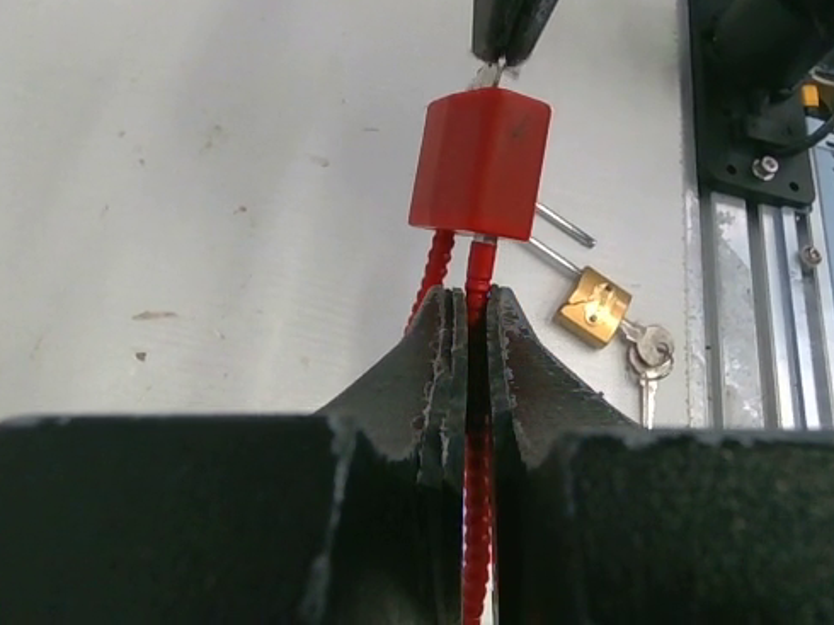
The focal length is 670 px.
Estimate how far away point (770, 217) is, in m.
0.372
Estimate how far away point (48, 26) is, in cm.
30.5
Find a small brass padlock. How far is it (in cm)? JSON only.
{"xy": [593, 310], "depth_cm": 30.1}
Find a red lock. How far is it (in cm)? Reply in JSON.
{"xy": [484, 140], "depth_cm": 13.4}
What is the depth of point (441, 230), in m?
0.141
